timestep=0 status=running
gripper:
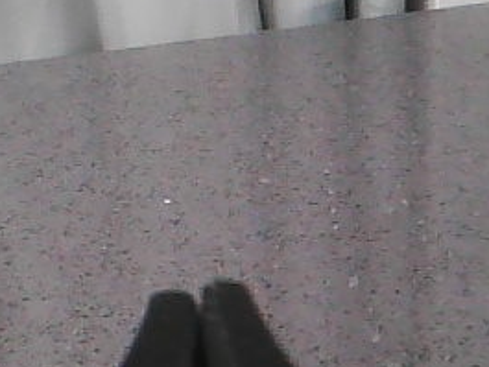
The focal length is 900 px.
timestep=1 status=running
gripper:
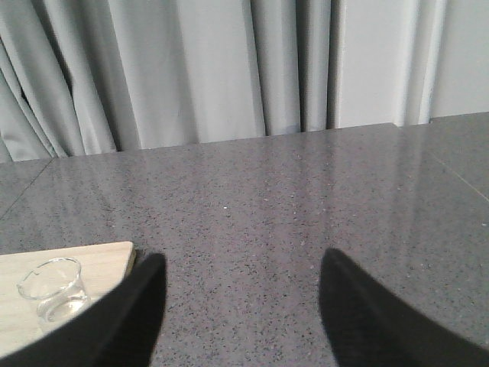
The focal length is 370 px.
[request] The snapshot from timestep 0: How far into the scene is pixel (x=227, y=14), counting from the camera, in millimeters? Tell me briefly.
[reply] Roughly 740 mm.
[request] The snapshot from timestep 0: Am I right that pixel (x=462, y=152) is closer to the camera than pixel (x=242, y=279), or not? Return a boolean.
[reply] false
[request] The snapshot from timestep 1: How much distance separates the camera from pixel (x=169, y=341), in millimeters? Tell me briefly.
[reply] It's 345 mm away.
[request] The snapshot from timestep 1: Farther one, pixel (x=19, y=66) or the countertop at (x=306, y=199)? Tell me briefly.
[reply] Pixel (x=19, y=66) is the farther one.
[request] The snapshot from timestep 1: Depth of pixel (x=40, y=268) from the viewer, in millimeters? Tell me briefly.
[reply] 336 mm from the camera.
